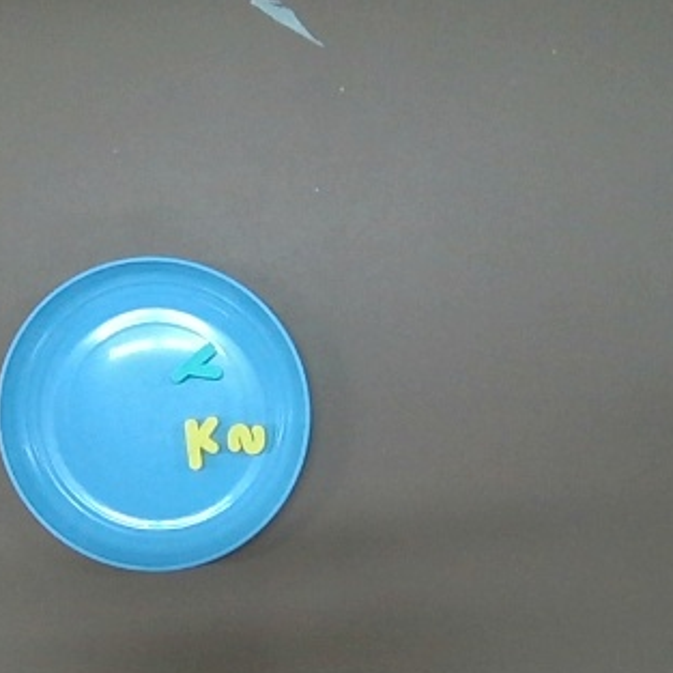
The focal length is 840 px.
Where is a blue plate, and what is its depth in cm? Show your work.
Location: (153, 416)
Endpoints: (153, 259), (153, 570)
Apparent size = 570 - 259 = 311 px
Physical size ~ 19.7 cm
Depth = focal length * physical size / apparent size = 840 * 19.7 / 311 = 53.2 cm
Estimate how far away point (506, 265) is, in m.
0.53
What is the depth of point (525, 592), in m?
0.54
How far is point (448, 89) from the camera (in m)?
0.53
